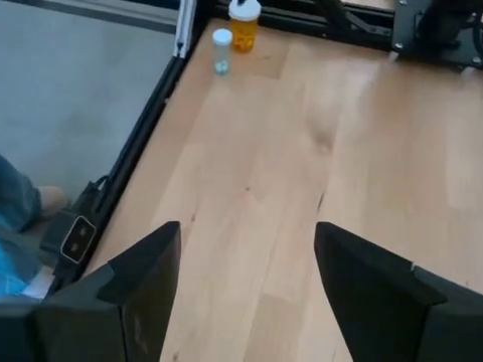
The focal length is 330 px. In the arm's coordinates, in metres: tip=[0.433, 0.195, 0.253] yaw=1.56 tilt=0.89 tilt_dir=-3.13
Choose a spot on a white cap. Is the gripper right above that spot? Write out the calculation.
White cap: at (221, 36)
Going straight down, the gripper lands at: (235, 324)
Offset right in the image ≈ -0.009 m
Offset up in the image ≈ 0.351 m
Image right, in the arm's axes = (cos(yaw), sin(yaw)) = (cos(1.56), sin(1.56)) = (0.011, 1.000)
Image up, in the arm's axes = (-sin(yaw), cos(yaw)) = (-1.000, 0.011)
Move = offset right × image right + offset up × image up = -0.009 × (0.011, 1.000) + 0.351 × (-1.000, 0.011) = (-0.351, -0.005) m
Target = tip + move = (0.433, 0.195) + (-0.351, -0.005) = (0.082, 0.190) m
Distance to move = √((-0.351)² + (-0.005)²) = 0.351 m
Lined up (within 0.02 m)? 0.351 ≥ 0.02, so no
